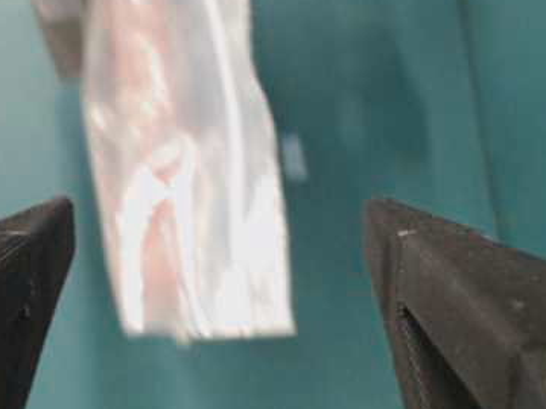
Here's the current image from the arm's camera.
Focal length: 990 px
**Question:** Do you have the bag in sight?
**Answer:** yes

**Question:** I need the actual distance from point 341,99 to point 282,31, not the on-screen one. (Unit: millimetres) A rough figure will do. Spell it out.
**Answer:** forty-two millimetres

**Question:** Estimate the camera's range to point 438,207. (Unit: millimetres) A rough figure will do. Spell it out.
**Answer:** four hundred forty millimetres

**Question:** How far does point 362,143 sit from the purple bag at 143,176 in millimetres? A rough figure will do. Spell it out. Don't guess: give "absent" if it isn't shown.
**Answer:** absent

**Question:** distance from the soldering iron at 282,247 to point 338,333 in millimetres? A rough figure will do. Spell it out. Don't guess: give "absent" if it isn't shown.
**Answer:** absent

